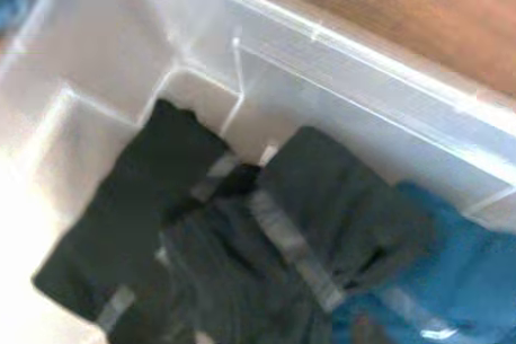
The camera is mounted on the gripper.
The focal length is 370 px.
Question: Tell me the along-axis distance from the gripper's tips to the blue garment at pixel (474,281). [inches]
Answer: about 3.9 inches

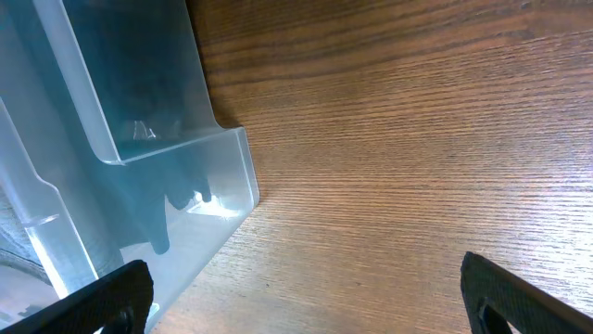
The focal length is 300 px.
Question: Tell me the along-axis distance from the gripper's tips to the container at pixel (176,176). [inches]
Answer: about 3.7 inches

